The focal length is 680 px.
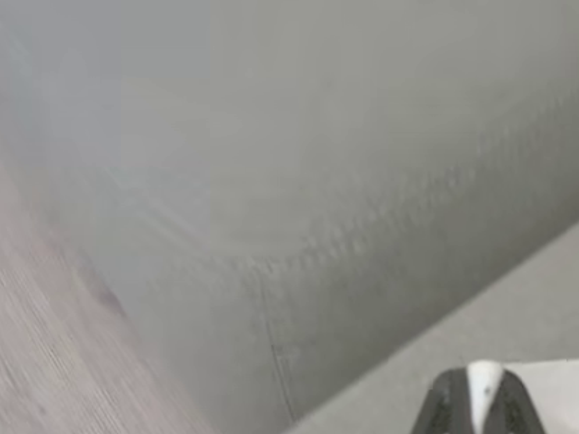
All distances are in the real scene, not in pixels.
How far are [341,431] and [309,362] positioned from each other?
0.12 m

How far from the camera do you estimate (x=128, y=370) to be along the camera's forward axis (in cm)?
75.8

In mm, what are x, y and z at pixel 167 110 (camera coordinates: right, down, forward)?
(-63, -56, 417)

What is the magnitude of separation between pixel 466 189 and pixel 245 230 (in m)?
0.11

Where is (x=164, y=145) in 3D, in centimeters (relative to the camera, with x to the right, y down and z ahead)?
(-6.3, -3.6, 40.4)

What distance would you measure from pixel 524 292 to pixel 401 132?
13.4 centimetres

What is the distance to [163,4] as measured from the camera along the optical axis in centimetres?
48.6

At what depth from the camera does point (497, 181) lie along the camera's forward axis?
35.1 centimetres

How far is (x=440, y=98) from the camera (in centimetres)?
36.6

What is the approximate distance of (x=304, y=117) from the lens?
1.233ft

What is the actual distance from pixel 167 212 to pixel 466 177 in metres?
0.15

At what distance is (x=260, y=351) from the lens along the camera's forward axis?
0.35 m

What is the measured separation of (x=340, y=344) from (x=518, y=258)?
0.11m

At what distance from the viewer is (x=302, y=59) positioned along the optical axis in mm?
404

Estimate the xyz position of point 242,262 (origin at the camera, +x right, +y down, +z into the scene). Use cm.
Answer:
(-2.1, 2.2, 34.6)

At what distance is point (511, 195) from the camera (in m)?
0.35

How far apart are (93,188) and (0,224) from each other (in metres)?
0.63

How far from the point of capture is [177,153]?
1.299 feet
